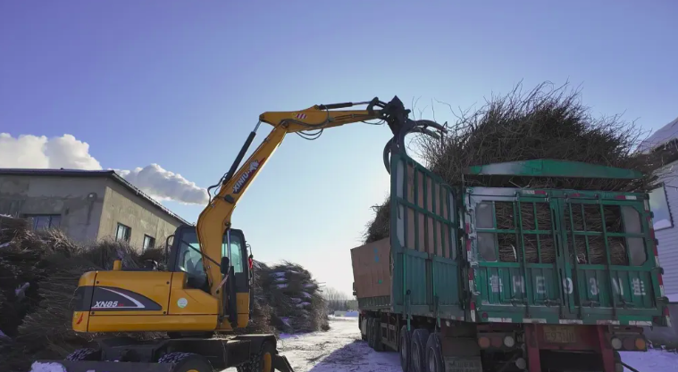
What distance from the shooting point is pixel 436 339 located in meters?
6.79

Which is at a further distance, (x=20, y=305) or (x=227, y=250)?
(x=20, y=305)

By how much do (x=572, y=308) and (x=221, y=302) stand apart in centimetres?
497

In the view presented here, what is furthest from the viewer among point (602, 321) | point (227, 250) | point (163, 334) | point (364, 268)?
point (364, 268)

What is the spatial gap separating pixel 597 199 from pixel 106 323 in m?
7.10

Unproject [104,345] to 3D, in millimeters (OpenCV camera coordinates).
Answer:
(-3299, 2254, 6180)

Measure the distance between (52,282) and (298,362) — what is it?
5.61 metres

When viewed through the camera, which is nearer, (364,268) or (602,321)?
(602,321)

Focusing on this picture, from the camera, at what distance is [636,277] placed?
619 centimetres

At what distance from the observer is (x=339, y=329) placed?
2403cm

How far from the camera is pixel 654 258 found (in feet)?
20.5

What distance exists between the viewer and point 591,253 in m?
6.30

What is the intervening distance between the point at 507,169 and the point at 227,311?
4.76 meters

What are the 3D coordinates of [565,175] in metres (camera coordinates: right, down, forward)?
(3.37, -0.16, 6.54)

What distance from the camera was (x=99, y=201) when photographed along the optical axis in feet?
54.5

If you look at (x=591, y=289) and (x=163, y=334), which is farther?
(x=163, y=334)

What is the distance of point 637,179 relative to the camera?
271 inches

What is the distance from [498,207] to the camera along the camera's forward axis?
6.46m

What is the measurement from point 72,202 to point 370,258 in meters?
12.2

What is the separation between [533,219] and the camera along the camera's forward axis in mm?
6344

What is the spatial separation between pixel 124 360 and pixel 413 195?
14.7 feet

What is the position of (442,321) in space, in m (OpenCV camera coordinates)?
(1.54, 2.02, 6.52)

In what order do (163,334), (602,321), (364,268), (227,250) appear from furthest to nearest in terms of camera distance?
1. (364,268)
2. (163,334)
3. (227,250)
4. (602,321)
